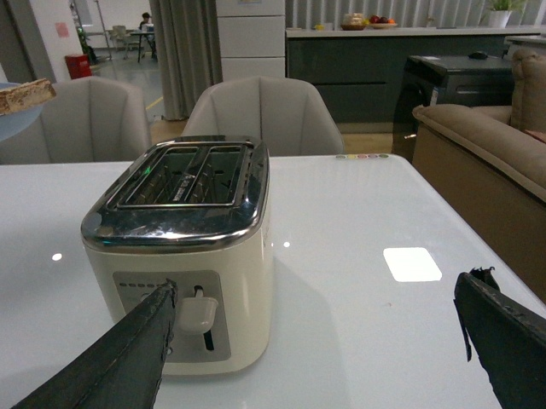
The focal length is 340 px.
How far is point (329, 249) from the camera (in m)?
0.543
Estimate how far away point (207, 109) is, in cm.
98.3
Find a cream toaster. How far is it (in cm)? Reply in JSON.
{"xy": [183, 256], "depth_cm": 24.9}
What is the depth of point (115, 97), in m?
1.014
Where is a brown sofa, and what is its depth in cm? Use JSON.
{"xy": [486, 145], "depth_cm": 119.7}
